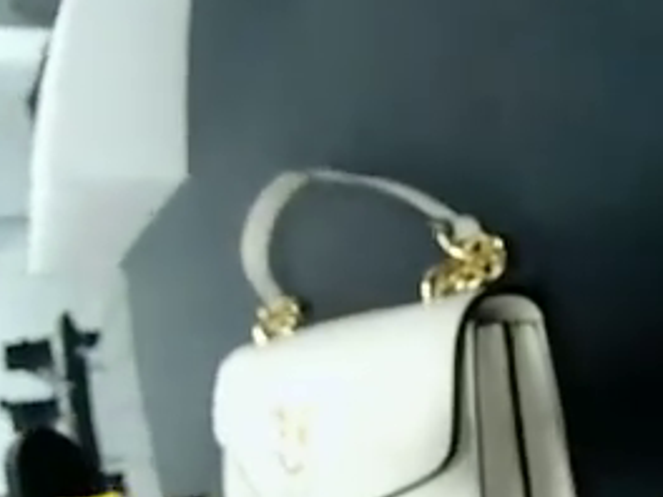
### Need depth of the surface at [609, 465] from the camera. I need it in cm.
The surface at [609, 465] sits about 15.7 cm away.

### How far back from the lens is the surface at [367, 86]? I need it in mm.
It's roughly 279 mm from the lens.

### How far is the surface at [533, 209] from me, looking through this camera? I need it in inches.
Estimated at 7.5 in.

